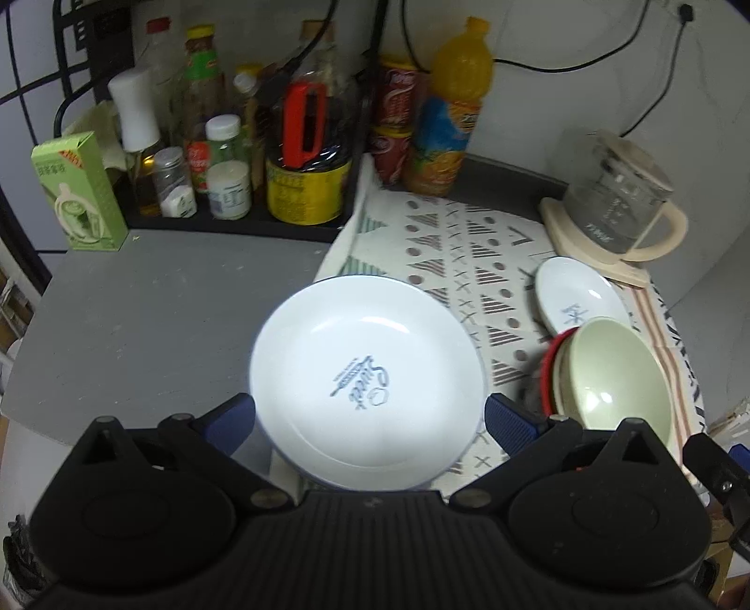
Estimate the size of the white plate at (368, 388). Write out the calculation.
Physical span ≈ 20.2 cm
Edges: (274, 311), (460, 456)
Span in the image = √((460 − 274)² + (456 − 311)²) = 236 px
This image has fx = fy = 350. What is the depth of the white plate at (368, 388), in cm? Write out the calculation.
Depth = focal length × physical span ÷ span in the image = 350 × 20.2 ÷ 236 = 30.0 cm
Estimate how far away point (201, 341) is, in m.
0.322
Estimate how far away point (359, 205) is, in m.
0.389
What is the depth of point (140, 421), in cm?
26.4
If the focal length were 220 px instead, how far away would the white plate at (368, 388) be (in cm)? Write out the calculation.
Depth = focal length × physical span ÷ span in the image = 220 × 20.2 ÷ 236 = 18.8 cm
